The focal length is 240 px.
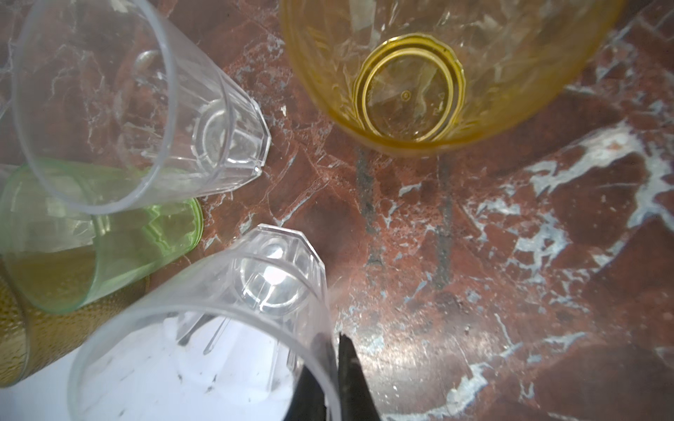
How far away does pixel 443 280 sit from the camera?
0.497ft

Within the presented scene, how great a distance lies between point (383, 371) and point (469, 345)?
2.33 inches

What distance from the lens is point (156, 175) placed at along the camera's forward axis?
0.091 m

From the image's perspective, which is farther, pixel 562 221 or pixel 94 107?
pixel 94 107

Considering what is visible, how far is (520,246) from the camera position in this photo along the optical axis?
0.140 m

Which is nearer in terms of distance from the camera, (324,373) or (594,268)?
(324,373)

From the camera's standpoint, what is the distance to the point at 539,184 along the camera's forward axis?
0.135 meters

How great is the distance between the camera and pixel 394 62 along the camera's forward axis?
0.147 metres

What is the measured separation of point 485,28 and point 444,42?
0.022 m

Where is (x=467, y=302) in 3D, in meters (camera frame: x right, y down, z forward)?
(0.088, 0.053, 0.149)

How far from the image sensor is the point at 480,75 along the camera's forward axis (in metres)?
0.138

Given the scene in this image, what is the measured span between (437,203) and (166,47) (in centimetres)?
15.0

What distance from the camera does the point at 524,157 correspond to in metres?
0.136

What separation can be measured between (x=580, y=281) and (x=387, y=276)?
0.107 meters

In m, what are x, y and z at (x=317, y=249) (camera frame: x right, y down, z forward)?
(-0.008, 0.025, 0.170)

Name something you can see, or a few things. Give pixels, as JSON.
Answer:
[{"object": "short yellow glass", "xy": [420, 73]}, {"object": "short clear glass", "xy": [226, 328]}]

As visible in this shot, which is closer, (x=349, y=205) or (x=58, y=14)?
(x=349, y=205)

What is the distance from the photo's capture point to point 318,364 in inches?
3.04
